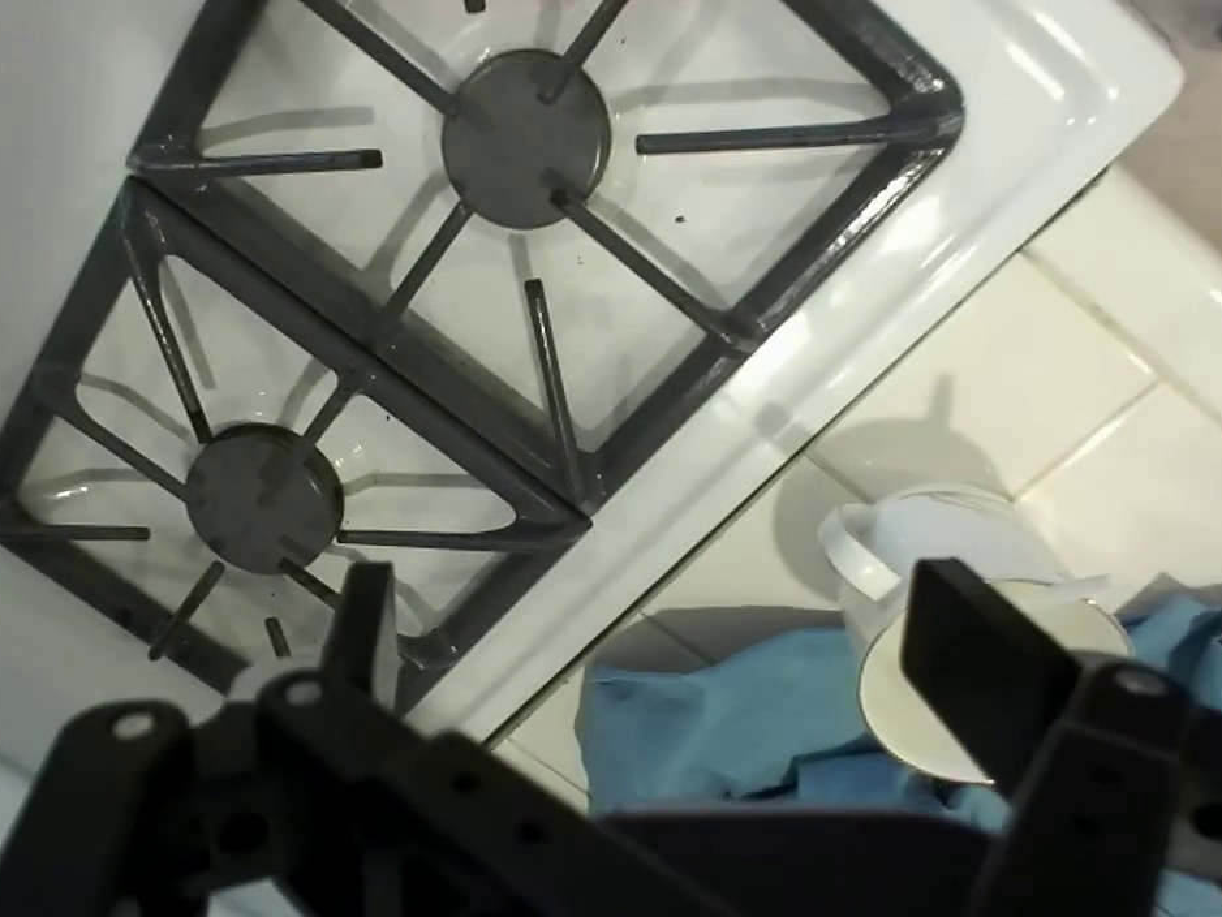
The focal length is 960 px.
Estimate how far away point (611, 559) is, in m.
0.455
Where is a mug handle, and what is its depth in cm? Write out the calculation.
Location: (861, 568)
Edges: (836, 508), (877, 600)
Apparent span = √((877 - 836)² + (600 - 508)²) = 101 px
Actual span ≈ 3.6 cm
Distance from the camera = focal length · actual span / apparent span = 960 · 3.6 / 101 = 34.2 cm
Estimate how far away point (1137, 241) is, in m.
0.354
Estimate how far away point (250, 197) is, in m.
0.413
